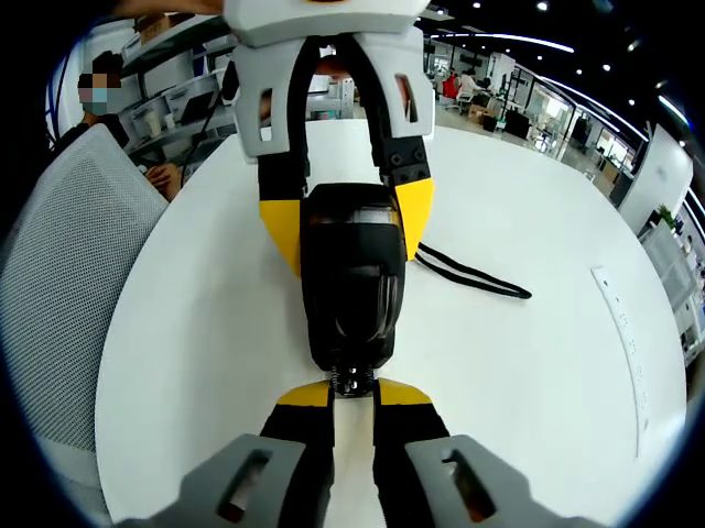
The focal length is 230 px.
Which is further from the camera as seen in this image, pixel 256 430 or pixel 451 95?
pixel 451 95

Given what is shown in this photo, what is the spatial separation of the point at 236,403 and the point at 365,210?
131mm

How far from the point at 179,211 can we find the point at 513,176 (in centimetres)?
52.0

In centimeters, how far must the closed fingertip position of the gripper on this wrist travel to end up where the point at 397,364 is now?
2.3

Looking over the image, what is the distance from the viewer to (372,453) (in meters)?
0.10

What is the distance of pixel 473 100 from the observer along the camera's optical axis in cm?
309.3

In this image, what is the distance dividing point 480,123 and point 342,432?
15.090 feet

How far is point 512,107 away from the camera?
2.93m

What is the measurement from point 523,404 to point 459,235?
0.524 feet

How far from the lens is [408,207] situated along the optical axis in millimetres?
110

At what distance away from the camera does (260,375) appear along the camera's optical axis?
4.92 inches

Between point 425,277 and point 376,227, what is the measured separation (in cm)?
10.1

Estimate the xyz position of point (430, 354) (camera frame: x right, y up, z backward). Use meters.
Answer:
(0.047, -0.052, -0.138)

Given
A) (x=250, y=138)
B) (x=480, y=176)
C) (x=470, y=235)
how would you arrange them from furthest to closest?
(x=480, y=176) → (x=470, y=235) → (x=250, y=138)

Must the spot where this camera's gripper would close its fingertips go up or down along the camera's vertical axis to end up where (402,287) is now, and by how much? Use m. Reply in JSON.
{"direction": "up", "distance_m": 0.056}

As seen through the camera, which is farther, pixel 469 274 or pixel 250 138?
pixel 469 274

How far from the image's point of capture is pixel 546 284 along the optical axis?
0.18m

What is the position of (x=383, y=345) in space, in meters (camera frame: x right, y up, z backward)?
(0.012, -0.032, -0.099)

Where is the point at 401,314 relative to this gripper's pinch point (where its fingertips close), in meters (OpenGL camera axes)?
(0.027, 0.034, -0.030)

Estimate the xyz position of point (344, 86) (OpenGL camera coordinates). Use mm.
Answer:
(-47, 732, -695)

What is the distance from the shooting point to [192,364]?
12.3 cm

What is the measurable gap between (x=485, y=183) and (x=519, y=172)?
0.507ft

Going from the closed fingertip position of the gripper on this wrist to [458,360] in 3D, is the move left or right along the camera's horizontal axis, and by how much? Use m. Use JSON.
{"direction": "right", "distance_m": 0.063}

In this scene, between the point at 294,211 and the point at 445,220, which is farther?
the point at 445,220

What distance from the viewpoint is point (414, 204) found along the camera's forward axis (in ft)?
0.36

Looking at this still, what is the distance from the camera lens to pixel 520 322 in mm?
151

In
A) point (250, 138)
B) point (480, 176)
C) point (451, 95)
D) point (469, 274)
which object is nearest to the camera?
point (250, 138)
